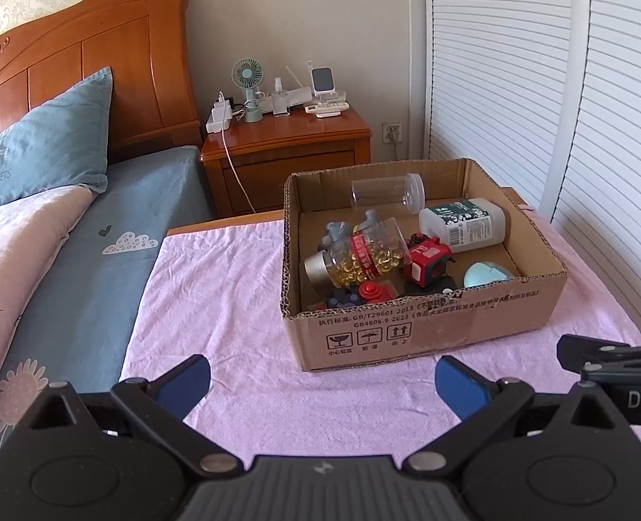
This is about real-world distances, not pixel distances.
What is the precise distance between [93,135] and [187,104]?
0.308 m

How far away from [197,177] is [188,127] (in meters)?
0.209

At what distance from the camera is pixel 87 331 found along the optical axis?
47.0cm

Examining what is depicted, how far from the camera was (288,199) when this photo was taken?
15.47 inches

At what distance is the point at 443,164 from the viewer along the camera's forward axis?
448mm

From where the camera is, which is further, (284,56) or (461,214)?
(284,56)

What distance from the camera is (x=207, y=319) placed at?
0.364 m

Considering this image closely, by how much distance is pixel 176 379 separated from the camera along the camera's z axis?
10.7 centimetres

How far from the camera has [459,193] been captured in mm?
478

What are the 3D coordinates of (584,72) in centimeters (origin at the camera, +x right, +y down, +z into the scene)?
(47.5, -34.8, 44.0)

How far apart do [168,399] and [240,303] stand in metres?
0.280

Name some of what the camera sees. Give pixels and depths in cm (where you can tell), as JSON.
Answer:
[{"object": "wooden nightstand", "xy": [289, 155], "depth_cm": 93.9}, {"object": "green label", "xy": [462, 224], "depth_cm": 34.7}, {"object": "bed", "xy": [66, 264], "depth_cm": 60.9}, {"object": "red cube", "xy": [424, 259], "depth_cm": 32.3}, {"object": "clear empty jar", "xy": [387, 191]}, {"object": "pink cloth", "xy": [231, 316], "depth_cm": 36.3}]

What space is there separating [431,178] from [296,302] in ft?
0.893

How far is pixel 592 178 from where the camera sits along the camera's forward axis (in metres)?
0.503

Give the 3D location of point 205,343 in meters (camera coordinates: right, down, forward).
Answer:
(-0.116, 0.083, 0.338)

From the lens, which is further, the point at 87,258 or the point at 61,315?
the point at 87,258

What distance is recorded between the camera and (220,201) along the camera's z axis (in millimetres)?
995

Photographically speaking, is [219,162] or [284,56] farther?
[284,56]
